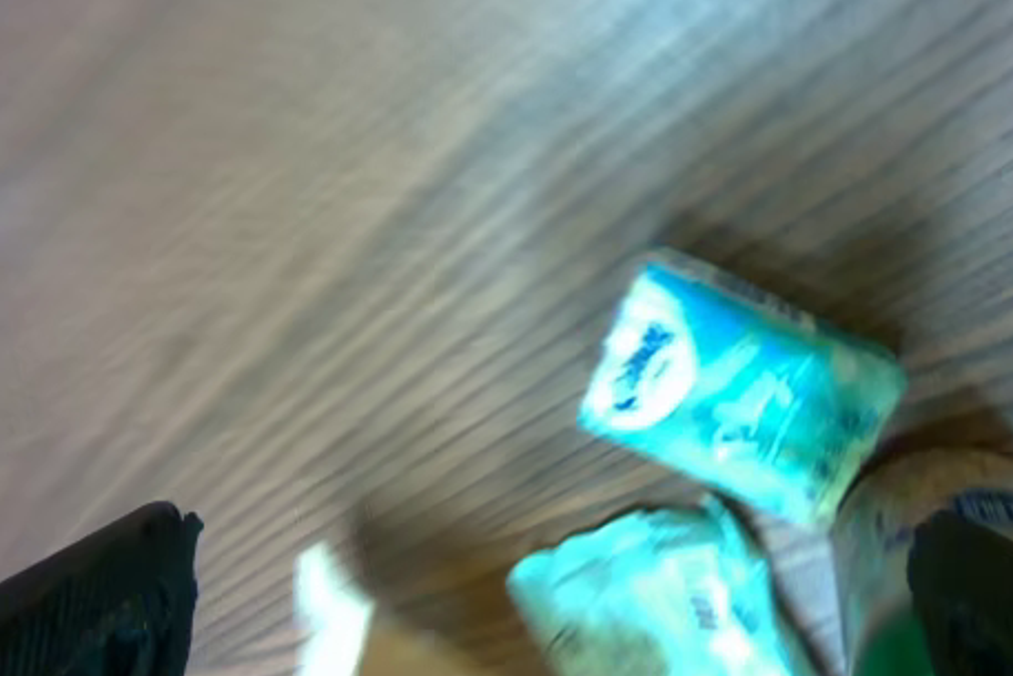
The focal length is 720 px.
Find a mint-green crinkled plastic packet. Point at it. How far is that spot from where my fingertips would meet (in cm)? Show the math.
Where the fingertips would meet: at (568, 544), depth ≈ 9.5 cm
Mint-green crinkled plastic packet: at (648, 606), depth ≈ 21.8 cm
Forward = object depth - fingertip depth = 21.8 - 9.5 = 12.3 cm
Right of the fingertips ≈ 2.4 cm
Down from the fingertips ≈ 6.4 cm
Straight-line distance = √(forward² + right² + down²) = √(12.3² + 2.4² + 6.4²) = 14.1 cm
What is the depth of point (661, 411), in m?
0.195
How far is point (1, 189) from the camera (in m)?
0.270
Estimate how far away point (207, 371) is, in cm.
26.7
